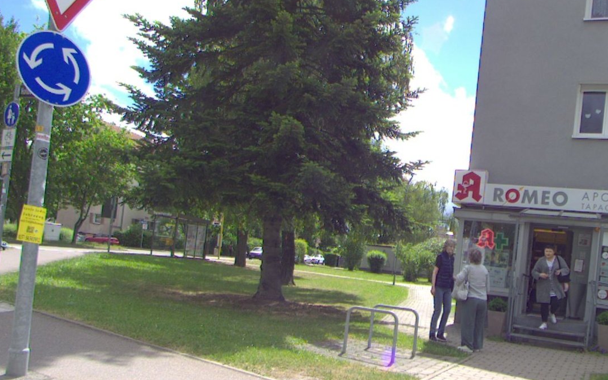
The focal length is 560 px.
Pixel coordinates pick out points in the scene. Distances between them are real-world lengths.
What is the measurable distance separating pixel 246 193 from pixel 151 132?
9.35ft

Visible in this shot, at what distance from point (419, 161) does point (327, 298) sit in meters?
8.02

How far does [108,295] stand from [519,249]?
8920 millimetres

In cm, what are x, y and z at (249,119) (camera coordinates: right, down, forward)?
(-108, -136, 1209)

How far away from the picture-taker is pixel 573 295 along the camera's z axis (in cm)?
1227

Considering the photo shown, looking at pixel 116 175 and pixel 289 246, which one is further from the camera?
pixel 116 175

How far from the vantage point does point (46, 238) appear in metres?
56.9

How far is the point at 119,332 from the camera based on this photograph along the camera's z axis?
732 centimetres

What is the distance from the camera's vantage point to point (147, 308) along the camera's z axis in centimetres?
966

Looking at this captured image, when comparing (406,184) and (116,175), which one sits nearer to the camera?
(406,184)

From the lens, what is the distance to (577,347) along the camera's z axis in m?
10.3

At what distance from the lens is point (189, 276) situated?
20.1 meters

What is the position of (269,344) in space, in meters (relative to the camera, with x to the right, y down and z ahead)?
(-0.46, 2.00, 7.45)

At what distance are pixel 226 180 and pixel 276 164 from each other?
4.11 ft

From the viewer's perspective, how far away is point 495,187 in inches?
513

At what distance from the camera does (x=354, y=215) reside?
12.1m

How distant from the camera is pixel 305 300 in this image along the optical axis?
16.3 m

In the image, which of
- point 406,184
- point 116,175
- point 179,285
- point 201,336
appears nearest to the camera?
point 201,336

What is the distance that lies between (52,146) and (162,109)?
3743cm

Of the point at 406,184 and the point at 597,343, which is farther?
the point at 406,184

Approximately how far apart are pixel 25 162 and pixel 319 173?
41765mm

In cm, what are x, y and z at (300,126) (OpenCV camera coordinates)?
(-3, -105, 1012)

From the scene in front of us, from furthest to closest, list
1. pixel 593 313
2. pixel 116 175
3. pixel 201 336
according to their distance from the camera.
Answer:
pixel 116 175, pixel 593 313, pixel 201 336
